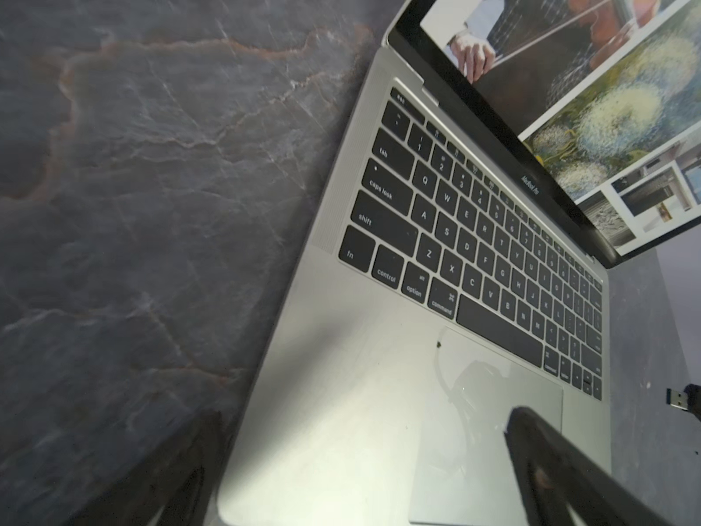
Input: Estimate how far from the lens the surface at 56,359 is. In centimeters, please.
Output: Approx. 8.9 centimeters
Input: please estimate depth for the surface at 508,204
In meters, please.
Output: Approx. 0.216 meters
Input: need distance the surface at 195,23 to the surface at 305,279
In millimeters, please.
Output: Approx. 107 millimeters
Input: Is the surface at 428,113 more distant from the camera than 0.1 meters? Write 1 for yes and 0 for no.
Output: 1
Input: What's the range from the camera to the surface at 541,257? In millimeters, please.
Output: Approx. 229 millimeters
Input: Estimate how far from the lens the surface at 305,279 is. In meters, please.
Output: Approx. 0.126 meters
